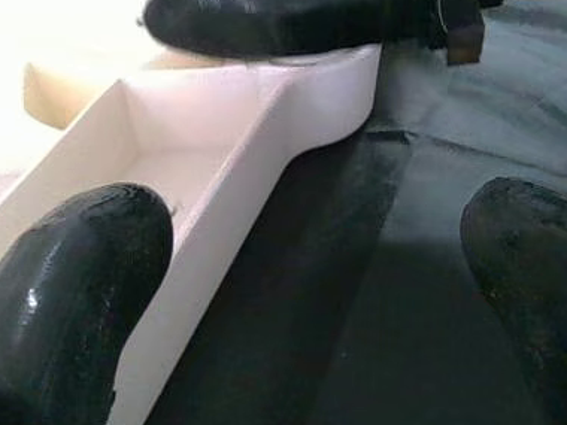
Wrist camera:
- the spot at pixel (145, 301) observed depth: 8.8 centimetres
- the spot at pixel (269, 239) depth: 20.7 centimetres
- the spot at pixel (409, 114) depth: 24.4 centimetres
